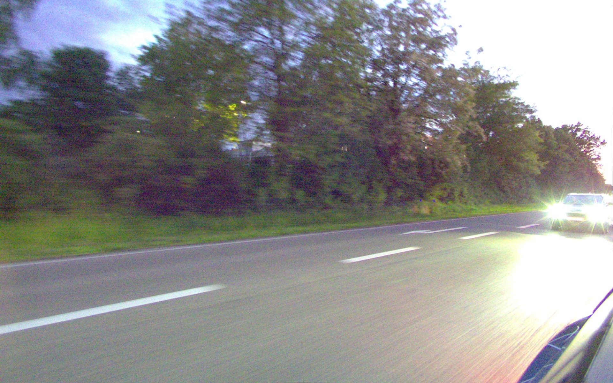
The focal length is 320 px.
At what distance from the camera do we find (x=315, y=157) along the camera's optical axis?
15.4 metres

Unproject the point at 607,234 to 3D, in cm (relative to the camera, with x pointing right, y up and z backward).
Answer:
(1155, -171, -1199)

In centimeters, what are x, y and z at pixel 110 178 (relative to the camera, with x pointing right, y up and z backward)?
(-647, 29, -1072)

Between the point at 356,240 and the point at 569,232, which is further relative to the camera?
the point at 569,232

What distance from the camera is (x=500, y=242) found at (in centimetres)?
955

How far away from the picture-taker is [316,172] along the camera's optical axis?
1787 centimetres

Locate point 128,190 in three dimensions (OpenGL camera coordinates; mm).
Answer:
(-5653, -79, -10319)

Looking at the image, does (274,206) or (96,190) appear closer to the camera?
(96,190)

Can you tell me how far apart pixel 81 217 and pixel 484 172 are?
34.1 m

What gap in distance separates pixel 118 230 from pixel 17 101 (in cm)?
1928

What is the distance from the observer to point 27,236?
26.4 ft

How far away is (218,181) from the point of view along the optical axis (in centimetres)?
1280

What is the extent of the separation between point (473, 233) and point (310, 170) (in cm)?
923

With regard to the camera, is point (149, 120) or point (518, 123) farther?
point (518, 123)

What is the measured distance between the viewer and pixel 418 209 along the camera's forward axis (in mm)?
20374

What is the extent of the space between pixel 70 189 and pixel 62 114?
47.1ft

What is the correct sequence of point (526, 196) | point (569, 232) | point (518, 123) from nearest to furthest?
point (569, 232) < point (518, 123) < point (526, 196)

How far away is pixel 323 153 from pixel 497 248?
11.5 metres

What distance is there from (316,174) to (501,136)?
24233mm

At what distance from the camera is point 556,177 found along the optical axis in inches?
2017

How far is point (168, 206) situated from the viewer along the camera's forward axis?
1181 cm

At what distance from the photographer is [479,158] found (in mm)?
32213

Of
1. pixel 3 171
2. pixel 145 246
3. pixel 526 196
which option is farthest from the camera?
pixel 526 196
